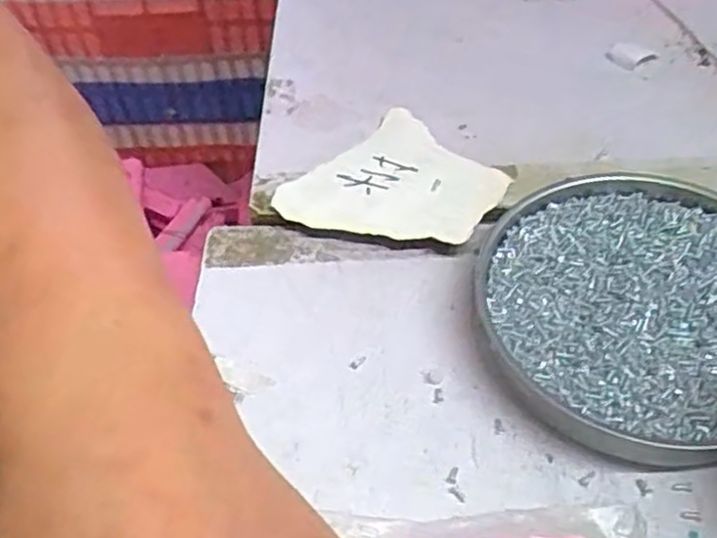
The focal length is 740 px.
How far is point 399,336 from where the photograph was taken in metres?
0.32

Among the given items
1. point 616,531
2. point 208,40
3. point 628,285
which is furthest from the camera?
point 208,40

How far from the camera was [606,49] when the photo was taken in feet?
1.45

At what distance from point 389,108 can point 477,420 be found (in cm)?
19.2

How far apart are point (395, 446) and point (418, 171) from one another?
0.15 metres

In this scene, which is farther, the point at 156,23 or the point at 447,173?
the point at 156,23

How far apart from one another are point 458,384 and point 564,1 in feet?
1.00

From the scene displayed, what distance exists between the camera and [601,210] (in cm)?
34.1

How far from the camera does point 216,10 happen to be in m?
1.13

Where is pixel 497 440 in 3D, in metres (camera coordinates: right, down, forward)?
(0.053, 0.066, 0.283)

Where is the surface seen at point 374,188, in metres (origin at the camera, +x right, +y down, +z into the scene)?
(0.008, -0.040, 0.367)

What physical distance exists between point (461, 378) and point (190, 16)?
1.00m

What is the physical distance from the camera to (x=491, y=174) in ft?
1.21

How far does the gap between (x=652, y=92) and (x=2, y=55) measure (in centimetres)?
32.9

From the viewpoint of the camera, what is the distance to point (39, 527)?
0.498 feet

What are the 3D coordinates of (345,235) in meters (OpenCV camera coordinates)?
(-0.006, -0.016, 0.352)

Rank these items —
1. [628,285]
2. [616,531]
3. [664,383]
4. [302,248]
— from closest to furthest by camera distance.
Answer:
[616,531] < [664,383] < [628,285] < [302,248]

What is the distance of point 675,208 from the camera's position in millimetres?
337

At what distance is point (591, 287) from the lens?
320 mm

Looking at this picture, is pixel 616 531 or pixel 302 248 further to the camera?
pixel 302 248

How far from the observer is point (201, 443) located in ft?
0.57

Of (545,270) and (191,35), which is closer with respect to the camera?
(545,270)

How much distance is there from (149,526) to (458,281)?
20.6cm
